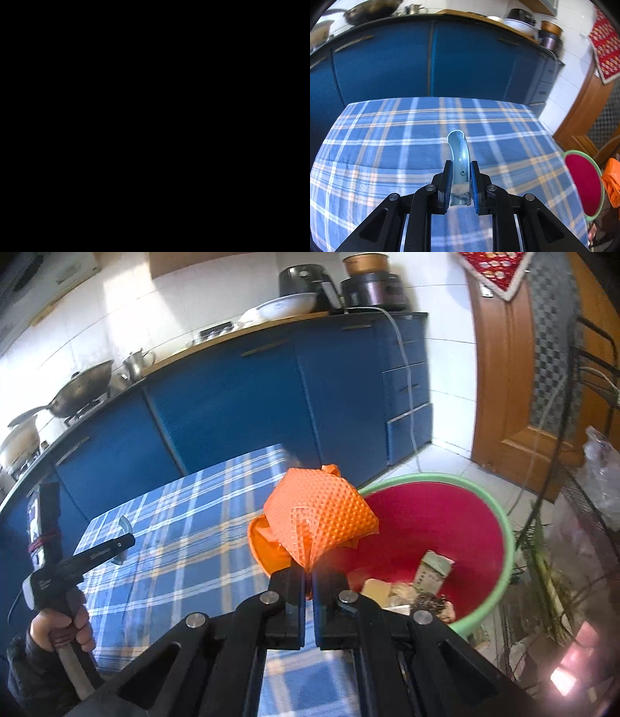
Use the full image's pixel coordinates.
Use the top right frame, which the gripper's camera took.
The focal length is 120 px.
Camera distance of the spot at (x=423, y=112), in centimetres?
Roughly 25.4 centimetres.

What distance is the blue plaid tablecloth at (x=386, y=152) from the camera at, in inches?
Roughly 6.6 inches.

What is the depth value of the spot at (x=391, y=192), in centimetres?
Roughly 12.2 centimetres.

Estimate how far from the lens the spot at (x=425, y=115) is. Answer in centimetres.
Roughly 24.4 centimetres.

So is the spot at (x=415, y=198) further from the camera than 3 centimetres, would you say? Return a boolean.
True

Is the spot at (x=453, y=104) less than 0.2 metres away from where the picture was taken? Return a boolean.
False

